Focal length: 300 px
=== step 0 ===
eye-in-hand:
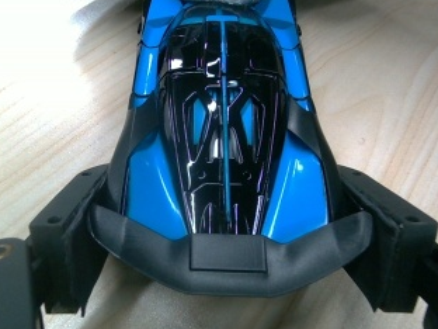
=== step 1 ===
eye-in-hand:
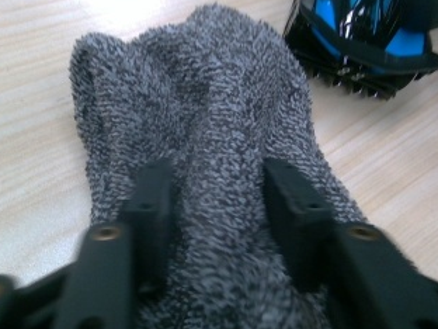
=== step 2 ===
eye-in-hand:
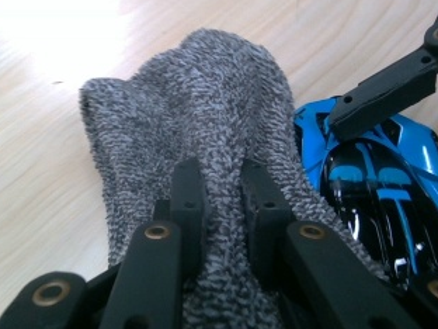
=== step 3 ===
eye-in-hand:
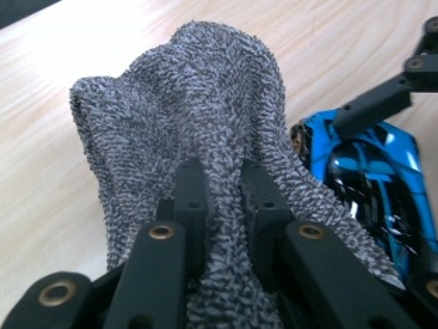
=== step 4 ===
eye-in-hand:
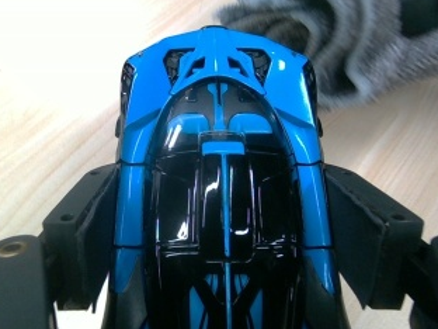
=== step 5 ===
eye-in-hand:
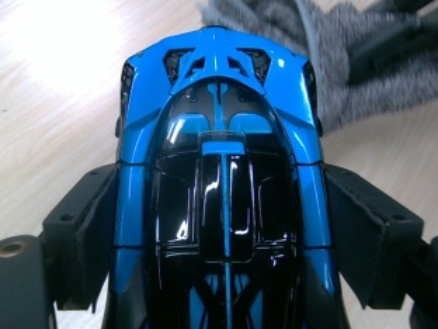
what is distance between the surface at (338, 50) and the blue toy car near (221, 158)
roughly 4.8 inches
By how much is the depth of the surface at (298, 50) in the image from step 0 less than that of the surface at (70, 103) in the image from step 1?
1.0 inches
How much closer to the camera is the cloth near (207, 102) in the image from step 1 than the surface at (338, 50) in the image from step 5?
2.6 inches
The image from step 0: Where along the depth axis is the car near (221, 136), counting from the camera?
roughly 3.1 inches
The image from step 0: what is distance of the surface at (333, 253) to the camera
roughly 2.6 inches
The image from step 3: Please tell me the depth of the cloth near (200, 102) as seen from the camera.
roughly 3.6 inches
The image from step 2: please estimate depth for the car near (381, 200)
roughly 4.6 inches
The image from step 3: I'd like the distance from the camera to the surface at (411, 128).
roughly 8.9 inches
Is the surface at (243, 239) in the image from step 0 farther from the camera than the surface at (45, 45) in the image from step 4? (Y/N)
N
